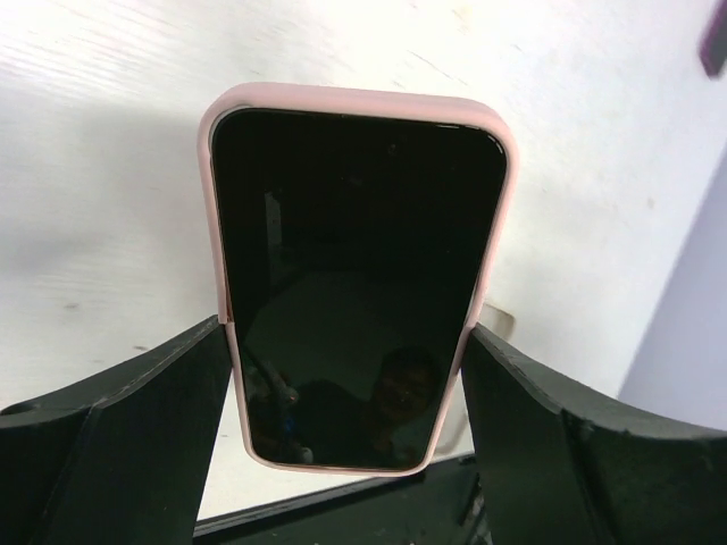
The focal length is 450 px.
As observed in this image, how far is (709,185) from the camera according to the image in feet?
2.119

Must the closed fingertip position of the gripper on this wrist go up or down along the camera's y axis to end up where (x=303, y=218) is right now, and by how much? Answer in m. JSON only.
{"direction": "up", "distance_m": 0.033}

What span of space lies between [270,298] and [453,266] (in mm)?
54

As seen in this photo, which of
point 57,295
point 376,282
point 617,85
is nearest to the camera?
point 376,282

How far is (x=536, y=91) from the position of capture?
343 mm

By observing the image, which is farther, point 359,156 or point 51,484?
point 359,156

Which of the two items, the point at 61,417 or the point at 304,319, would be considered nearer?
the point at 61,417

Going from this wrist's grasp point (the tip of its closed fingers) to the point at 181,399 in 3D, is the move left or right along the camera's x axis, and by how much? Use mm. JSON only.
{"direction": "left", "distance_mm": 38}

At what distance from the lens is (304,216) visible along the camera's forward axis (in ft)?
0.387

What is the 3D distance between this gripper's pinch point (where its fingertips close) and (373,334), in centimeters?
1.2

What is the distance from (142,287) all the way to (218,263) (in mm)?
110

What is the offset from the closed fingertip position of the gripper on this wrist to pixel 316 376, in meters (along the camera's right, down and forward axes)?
(-0.010, 0.016, 0.001)

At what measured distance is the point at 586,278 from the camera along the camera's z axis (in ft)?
1.645

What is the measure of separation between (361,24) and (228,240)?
174 mm

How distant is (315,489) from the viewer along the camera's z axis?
34.4 centimetres

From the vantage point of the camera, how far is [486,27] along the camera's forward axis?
29.1 centimetres

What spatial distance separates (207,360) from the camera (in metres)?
0.122

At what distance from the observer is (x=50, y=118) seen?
17.2 centimetres

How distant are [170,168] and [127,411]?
0.151 metres

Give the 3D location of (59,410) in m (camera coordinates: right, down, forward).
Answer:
(-0.050, 0.022, 0.073)

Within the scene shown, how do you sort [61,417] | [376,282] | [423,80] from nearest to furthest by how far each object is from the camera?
1. [61,417]
2. [376,282]
3. [423,80]

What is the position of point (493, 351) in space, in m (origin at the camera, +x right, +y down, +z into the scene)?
(0.034, 0.019, 0.113)

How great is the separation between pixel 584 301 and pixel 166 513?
522mm

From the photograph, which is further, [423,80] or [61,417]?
[423,80]

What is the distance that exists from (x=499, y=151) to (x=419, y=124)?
0.021 metres

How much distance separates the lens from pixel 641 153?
0.482 metres

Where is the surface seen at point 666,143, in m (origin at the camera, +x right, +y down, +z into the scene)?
(0.353, -0.155, 0.511)
